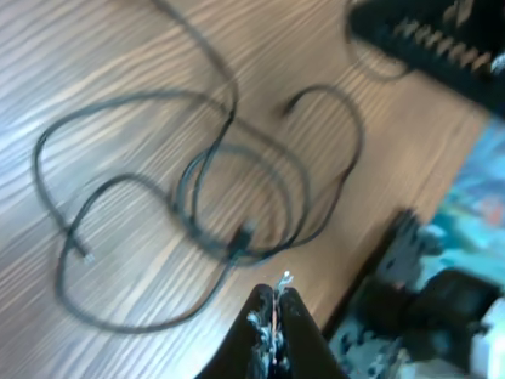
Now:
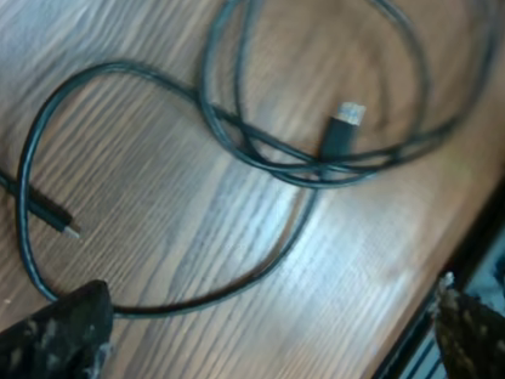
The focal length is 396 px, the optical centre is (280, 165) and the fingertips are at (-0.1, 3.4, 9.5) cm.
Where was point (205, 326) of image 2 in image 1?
[143, 350]
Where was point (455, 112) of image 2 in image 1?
[311, 235]
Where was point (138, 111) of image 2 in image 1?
[138, 202]
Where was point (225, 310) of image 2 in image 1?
[158, 341]
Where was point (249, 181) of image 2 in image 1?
[188, 255]
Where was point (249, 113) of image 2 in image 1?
[197, 214]
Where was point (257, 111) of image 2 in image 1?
[201, 214]
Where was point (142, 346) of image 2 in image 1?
[99, 356]
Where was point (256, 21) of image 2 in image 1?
[206, 170]
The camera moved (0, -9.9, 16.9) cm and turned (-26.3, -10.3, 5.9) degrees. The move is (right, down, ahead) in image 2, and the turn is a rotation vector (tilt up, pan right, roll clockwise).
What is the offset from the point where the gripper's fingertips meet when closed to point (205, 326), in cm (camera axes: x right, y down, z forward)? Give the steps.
In image 1: (143, 350)
Lens distortion: small
With the camera's turn undone = (143, 350) rotated by (26.3, 10.3, -5.9) degrees = (237, 161)
Parallax in y = 161 − 326 = -165 px
Pixels from centre = 161 − 165 = -4 px
Depth = (focal length × move down − pixels from centre × move ahead) / parallax = (396 × (-9.9) − (-4) × 16.9) / (-165) = (-3920.4 − (-67.6)) / (-165) = -3852.8 / (-165) = 23.4 cm
Right of the camera = (x − centre x) × depth / focal length = (205 − 280) × 23.4 / 396 = -4.4 cm
Down from the camera = (y − centre y) × depth / focal length = (326 − 165) × 23.4 / 396 = 9.5 cm
Offset = (right, down, depth) − fingertips = (-4.4, 9.5, 23.4) − (-0.1, 3.4, 9.5) = (-4.3, 6.1, 13.9) cm
Is that point where the fingertips would close? no
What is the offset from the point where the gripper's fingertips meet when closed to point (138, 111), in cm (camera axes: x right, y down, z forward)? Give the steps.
In image 1: (138, 202)
Lens distortion: small
With the camera's turn undone = (138, 202) rotated by (26.3, 10.3, -5.9) degrees = (205, 27)
Parallax in y = 27 − 111 = -84 px
Pixels from centre = 27 − 165 = -138 px
Depth = (focal length × move down − pixels from centre × move ahead) / parallax = (396 × (-9.9) − (-138) × 16.9) / (-84) = (-3920.4 − (-2332.2)) / (-84) = -1588.2 / (-84) = 18.9 cm
Right of the camera = (x − centre x) × depth / focal length = (138 − 280) × 18.9 / 396 = -6.8 cm
Down from the camera = (y − centre y) × depth / focal length = (111 − 165) × 18.9 / 396 = -2.6 cm
Offset = (right, down, depth) − fingertips = (-6.8, -2.6, 18.9) − (-0.1, 3.4, 9.5) = (-6.7, -6.0, 9.4) cm
Is that point where the fingertips would close? no
